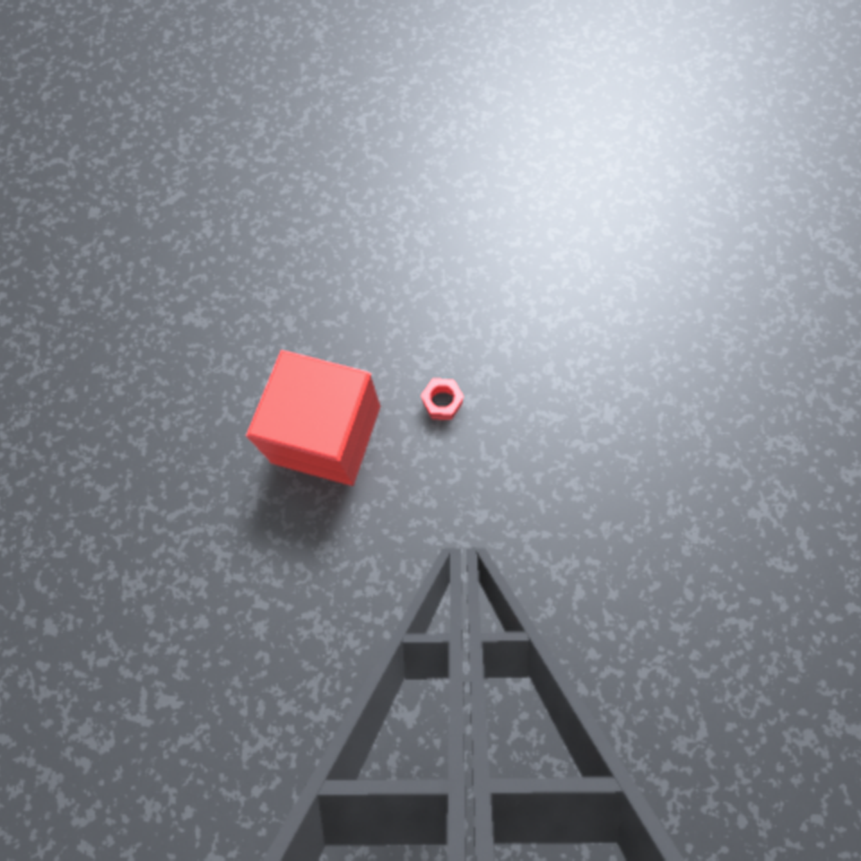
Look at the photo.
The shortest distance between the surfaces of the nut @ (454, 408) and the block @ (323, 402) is 1.1 cm.
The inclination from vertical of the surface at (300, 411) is 90 degrees.
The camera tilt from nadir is 20 degrees.
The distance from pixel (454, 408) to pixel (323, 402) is 3.6 cm.
